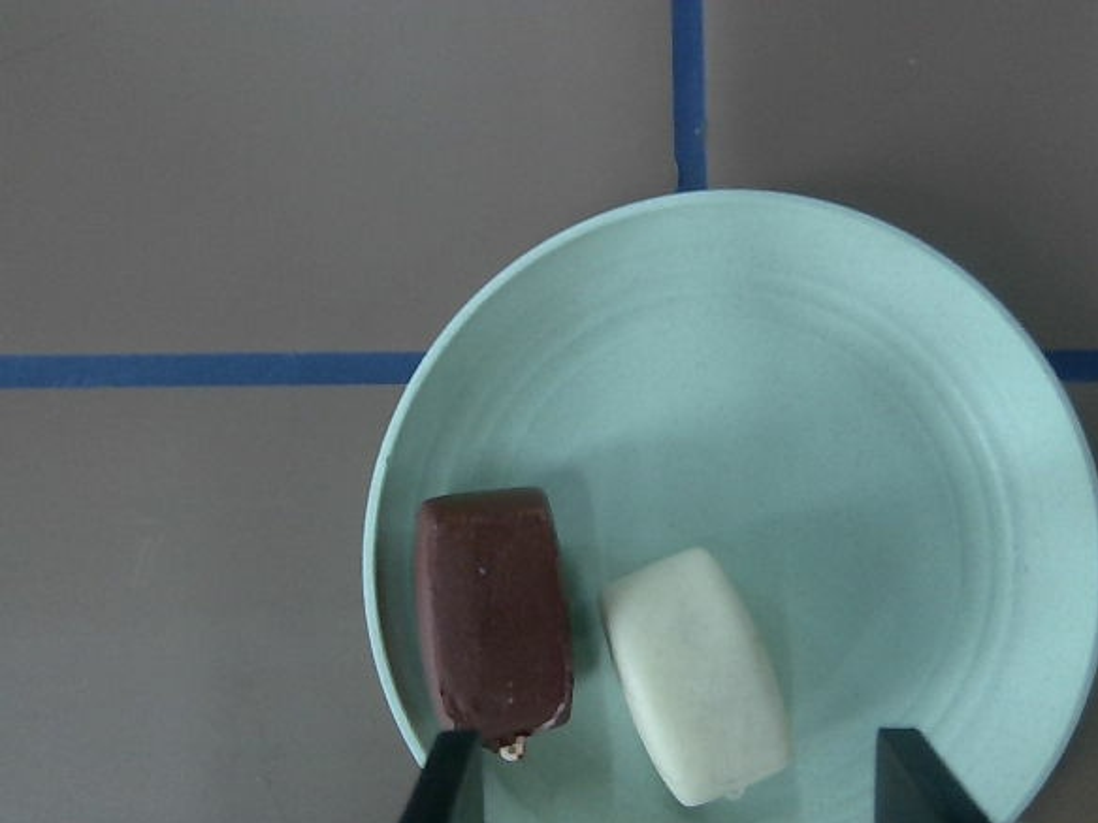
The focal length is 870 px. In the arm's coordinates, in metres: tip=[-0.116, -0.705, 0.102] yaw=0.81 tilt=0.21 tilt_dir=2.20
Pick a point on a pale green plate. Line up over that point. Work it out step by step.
Pale green plate: pixel (759, 377)
Spot straight below the gripper: (647, 706)
Error right in the image: about 0.036 m
Error up in the image: about 0.090 m
Image right, in the arm's axes = (cos(yaw), sin(yaw)) = (cos(0.81), sin(0.81)) = (0.689, 0.724)
Image up, in the arm's axes = (-sin(yaw), cos(yaw)) = (-0.724, 0.689)
Move = error right * image right + error up * image up = 0.036 * (0.689, 0.724) + 0.090 * (-0.724, 0.689) = (-0.040, 0.088) m
New position = tip + move = (-0.116, -0.705) + (-0.040, 0.088) = (-0.156, -0.617) m
Distance to move = sqrt((-0.040)^2 + 0.088^2) = 0.097 m
Lined up already (within 0.02 m)? 0.097 >= 0.02, so no
